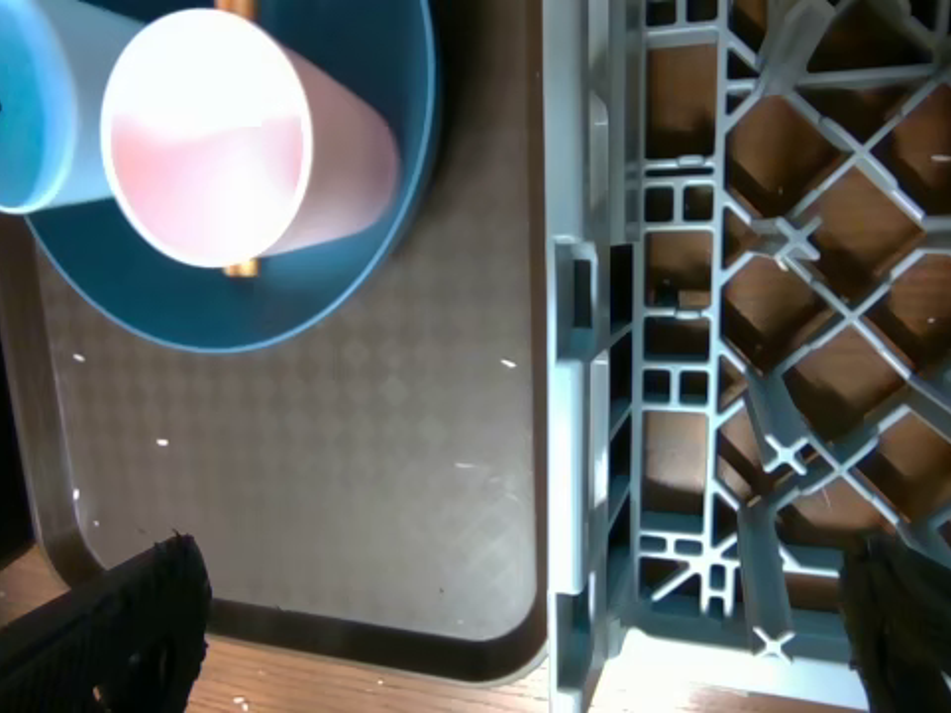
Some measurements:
Tap the pale pink cup near [248, 151] on its side farthest from the light blue cup near [42, 46]. Does it scoot right or left as the camera sees it?
left
If the image is turned a quarter turn counterclockwise, does the pale pink cup near [248, 151] end up higher or lower than the light blue cup near [42, 46]?
higher
